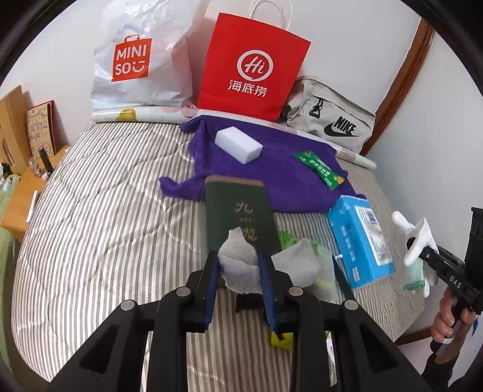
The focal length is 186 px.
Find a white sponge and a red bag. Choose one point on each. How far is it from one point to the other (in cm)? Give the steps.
White sponge: pixel (237, 146), depth ≈ 32.3 cm
Red bag: pixel (250, 66), depth ≈ 33.8 cm
Gap across the image ≈ 22.2 cm
Depth gap = 33.8 - 32.3 = 1.5 cm
Straight-line distance = √(gap across the image² + depth gap²) = √(22.2² + 1.5²) = 22.3 cm
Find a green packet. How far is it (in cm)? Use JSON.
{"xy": [321, 168], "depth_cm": 39.4}
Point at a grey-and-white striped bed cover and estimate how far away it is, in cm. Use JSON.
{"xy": [105, 211], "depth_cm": 21.3}
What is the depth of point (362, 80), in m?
0.451
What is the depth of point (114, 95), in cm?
28.2
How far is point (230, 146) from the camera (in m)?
0.331
